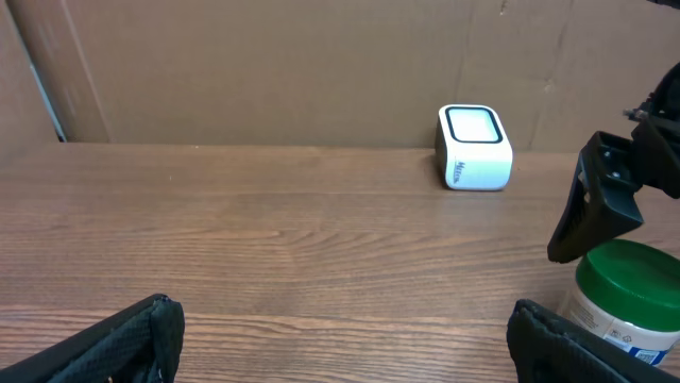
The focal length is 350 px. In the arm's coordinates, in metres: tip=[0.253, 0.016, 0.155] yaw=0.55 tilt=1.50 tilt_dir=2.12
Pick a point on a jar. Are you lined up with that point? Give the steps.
Jar: at (622, 299)
Going straight down, the gripper lands: below the image
Offset right in the image ≈ 0.179 m
Offset up in the image ≈ 0.086 m
Image right, in the arm's axes = (cos(yaw), sin(yaw)) = (cos(0.55), sin(0.55)) = (0.853, 0.523)
Image up, in the arm's axes = (-sin(yaw), cos(yaw)) = (-0.523, 0.853)
Move = offset right × image right + offset up × image up = 0.179 × (0.853, 0.523) + 0.086 × (-0.523, 0.853) = (0.108, 0.167) m
New position = tip + move = (0.253, 0.016) + (0.108, 0.167) = (0.361, 0.183) m
Distance to move = √(0.108² + 0.167²) = 0.199 m
Lined up (within 0.02 m)? 0.199 ≥ 0.02, so no
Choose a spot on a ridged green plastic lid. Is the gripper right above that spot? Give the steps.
Ridged green plastic lid: at (627, 271)
Going straight down, the gripper lands: below the image
Offset right in the image ≈ 0.194 m
Offset up in the image ≈ 0.105 m
Image right, in the arm's axes = (cos(yaw), sin(yaw)) = (cos(0.55), sin(0.55)) = (0.853, 0.523)
Image up, in the arm's axes = (-sin(yaw), cos(yaw)) = (-0.523, 0.853)
Move = offset right × image right + offset up × image up = 0.194 × (0.853, 0.523) + 0.105 × (-0.523, 0.853) = (0.111, 0.191) m
New position = tip + move = (0.253, 0.016) + (0.111, 0.191) = (0.364, 0.207) m
Distance to move = √(0.111² + 0.191²) = 0.221 m
Lined up (within 0.02 m)? 0.221 ≥ 0.02, so no
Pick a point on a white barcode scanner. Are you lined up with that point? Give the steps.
White barcode scanner: at (473, 149)
Going straight down, the gripper lands: below the image
Offset right in the image ≈ 0.185 m
Offset up in the image ≈ 0.372 m
Image right, in the arm's axes = (cos(yaw), sin(yaw)) = (cos(0.55), sin(0.55)) = (0.853, 0.523)
Image up, in the arm's axes = (-sin(yaw), cos(yaw)) = (-0.523, 0.853)
Move = offset right × image right + offset up × image up = 0.185 × (0.853, 0.523) + 0.372 × (-0.523, 0.853) = (-0.037, 0.414) m
New position = tip + move = (0.253, 0.016) + (-0.037, 0.414) = (0.216, 0.430) m
Distance to move = √((-0.037)² + 0.414²) = 0.416 m
Lined up (within 0.02 m)? 0.416 ≥ 0.02, so no
